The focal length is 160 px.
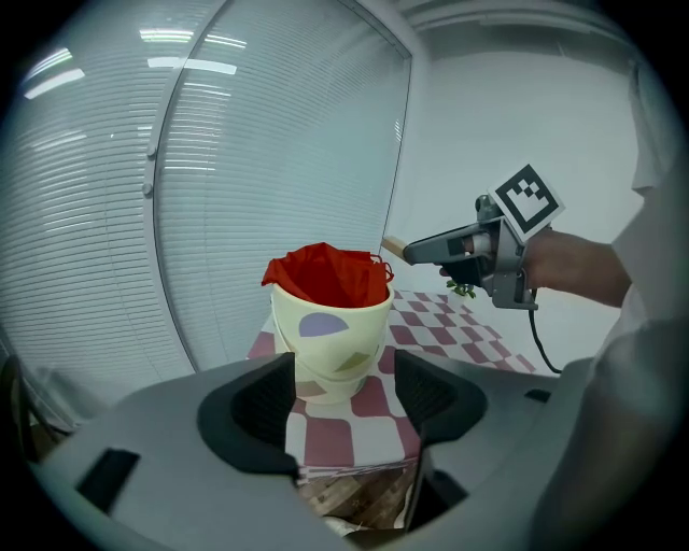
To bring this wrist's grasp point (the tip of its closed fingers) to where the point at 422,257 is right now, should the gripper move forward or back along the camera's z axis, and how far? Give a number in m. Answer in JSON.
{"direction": "forward", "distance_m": 0.085}

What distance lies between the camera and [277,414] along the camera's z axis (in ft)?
0.21

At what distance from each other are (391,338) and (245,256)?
555 mm

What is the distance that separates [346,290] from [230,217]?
47.0cm

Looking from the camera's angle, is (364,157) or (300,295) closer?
(300,295)

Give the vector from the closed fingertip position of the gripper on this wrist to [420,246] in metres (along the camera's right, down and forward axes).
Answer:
(0.088, -0.088, 0.082)

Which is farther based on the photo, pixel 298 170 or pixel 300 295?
pixel 298 170

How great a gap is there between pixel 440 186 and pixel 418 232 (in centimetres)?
36.0

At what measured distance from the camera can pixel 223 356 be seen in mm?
594

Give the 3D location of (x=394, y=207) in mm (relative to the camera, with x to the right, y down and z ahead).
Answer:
(319, -424, 955)

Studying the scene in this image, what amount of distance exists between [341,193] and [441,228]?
0.72 m

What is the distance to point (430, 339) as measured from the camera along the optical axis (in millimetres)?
414

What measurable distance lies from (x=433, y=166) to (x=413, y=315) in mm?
1061

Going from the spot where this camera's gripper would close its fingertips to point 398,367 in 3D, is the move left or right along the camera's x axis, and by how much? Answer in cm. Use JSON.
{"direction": "right", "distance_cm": 2.4}

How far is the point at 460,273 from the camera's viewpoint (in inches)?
8.32

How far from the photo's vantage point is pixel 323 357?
0.18 m

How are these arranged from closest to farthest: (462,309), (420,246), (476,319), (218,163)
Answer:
(420,246)
(218,163)
(476,319)
(462,309)

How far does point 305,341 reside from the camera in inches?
6.79

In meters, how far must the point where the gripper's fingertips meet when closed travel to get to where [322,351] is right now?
0.08

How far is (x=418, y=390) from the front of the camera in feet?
0.20

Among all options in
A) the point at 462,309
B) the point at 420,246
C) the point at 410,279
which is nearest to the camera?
the point at 420,246

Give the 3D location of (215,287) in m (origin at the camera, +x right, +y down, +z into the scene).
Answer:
(-0.465, 0.049, 0.502)

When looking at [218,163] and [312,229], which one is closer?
[218,163]

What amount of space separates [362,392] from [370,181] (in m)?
0.90

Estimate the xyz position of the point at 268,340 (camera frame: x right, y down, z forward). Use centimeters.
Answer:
(-16.2, 14.3, 31.8)

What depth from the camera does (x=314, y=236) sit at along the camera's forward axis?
27.89 inches

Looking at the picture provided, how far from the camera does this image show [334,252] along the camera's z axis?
29.8 cm
